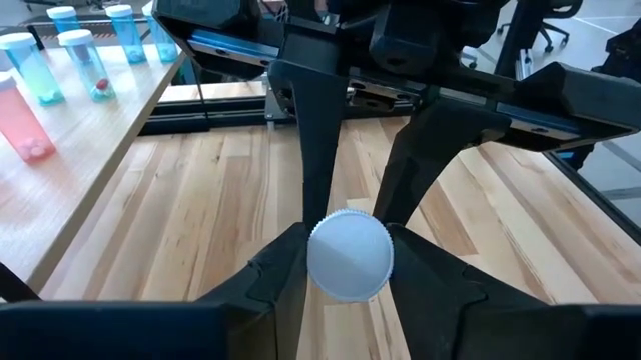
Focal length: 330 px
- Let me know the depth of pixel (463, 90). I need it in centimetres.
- 13.5cm
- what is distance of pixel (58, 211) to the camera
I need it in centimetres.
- 20.4cm
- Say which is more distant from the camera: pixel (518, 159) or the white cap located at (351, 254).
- pixel (518, 159)
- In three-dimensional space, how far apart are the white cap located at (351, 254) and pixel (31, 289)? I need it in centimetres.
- 17.9cm
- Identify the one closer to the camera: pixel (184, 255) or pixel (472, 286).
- pixel (472, 286)
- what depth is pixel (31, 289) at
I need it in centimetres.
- 16.8cm
